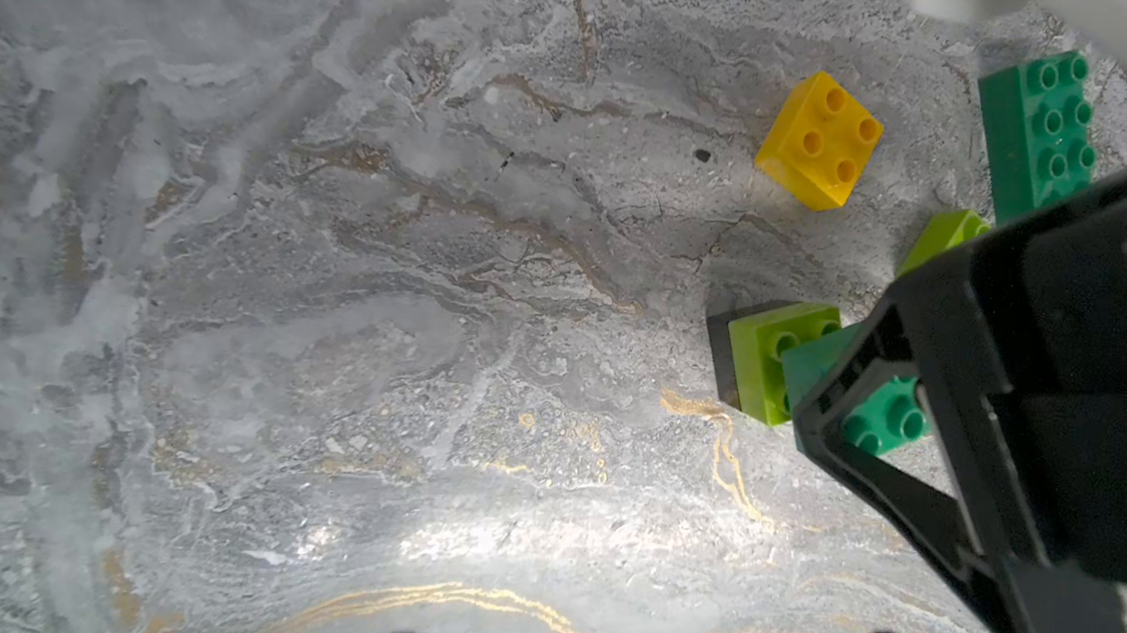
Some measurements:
the yellow brick at pixel (821, 139), width
Measure in cm. about 3.5 cm
